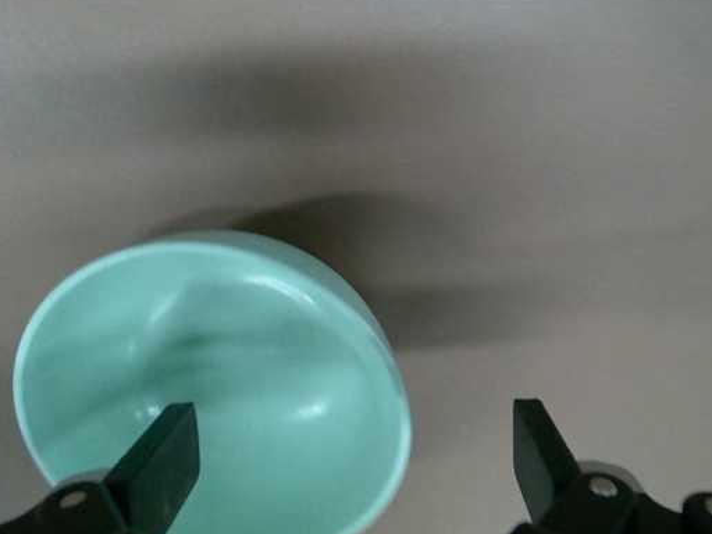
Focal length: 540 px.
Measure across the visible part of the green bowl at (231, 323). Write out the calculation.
Actual size ≈ 13.3 cm
Edge pixels: (14, 388), (403, 388)
Apparent size = 403 - 14 = 389 px
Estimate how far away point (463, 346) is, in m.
0.231
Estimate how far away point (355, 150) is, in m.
0.204
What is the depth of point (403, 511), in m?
0.264
